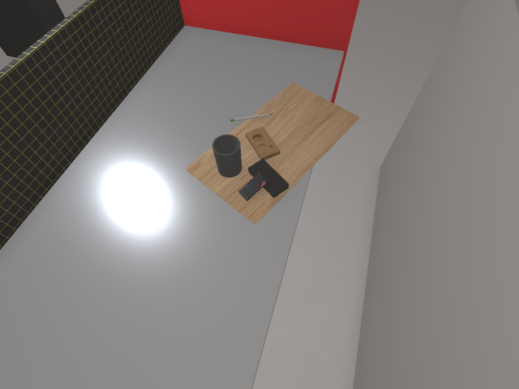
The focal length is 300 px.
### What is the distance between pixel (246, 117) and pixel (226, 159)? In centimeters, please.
25.5

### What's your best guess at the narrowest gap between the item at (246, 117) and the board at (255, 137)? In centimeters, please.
5.5

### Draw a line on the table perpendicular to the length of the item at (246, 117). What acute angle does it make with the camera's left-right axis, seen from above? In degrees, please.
80

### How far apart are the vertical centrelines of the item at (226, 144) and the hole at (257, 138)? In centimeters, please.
13.2

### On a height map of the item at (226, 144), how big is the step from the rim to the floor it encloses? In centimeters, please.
9.7

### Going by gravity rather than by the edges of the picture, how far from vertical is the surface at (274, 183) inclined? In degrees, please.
90

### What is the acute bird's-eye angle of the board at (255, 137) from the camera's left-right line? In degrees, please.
63

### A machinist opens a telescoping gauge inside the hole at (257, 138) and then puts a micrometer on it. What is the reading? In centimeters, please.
3.1

